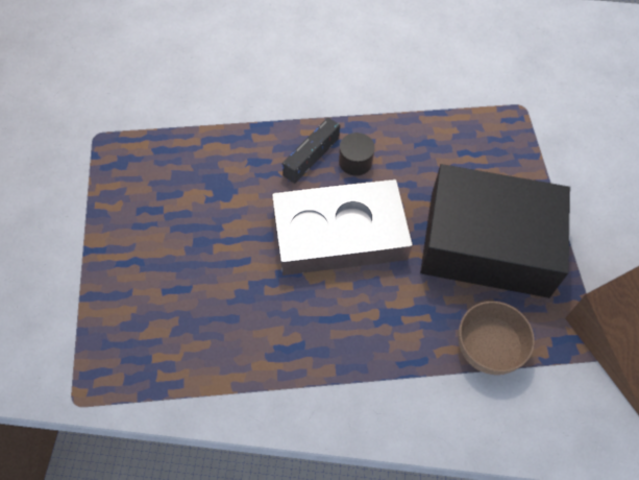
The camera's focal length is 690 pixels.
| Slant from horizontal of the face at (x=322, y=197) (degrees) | 0 |
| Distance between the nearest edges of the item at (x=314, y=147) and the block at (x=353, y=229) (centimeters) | 3.6 |
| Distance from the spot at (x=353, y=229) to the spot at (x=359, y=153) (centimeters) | 10.8 |
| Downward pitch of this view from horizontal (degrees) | 61 |
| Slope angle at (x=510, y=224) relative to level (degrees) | 0 |
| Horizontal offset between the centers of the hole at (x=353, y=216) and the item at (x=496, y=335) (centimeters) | 22.3 |
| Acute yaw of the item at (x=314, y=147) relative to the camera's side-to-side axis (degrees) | 52 |
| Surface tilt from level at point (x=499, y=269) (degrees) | 90 |
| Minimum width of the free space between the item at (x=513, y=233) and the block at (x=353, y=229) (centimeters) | 1.7 |
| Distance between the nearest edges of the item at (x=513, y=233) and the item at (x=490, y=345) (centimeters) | 3.4 |
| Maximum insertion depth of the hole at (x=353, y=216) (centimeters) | 2.0 |
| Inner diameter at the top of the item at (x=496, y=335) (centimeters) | 8.2 |
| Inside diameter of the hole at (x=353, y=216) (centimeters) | 4.9 |
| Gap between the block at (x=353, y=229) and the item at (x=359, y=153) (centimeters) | 3.8 |
